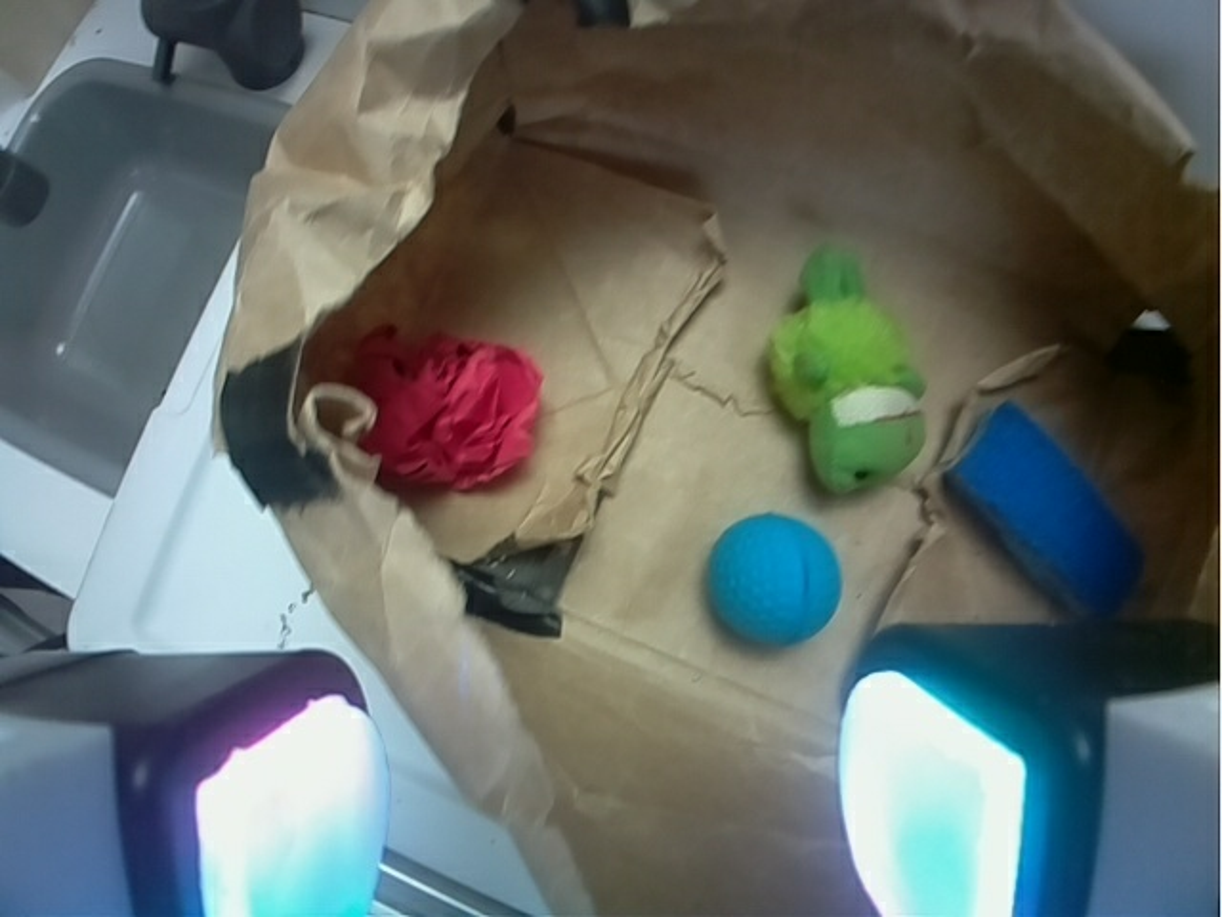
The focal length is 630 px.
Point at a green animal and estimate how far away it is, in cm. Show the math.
Location: (846, 381)
Opposite edges: (802, 290), (894, 474)
Size in the image = √((894 − 802)² + (474 − 290)²) = 206 px
Actual size ≈ 6.7 cm
Distance = focal length × actual size ÷ size in the image = 630 × 6.7 ÷ 206 = 20.5 cm
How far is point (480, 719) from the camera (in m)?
0.093
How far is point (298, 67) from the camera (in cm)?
27.1
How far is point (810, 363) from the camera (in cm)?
19.2
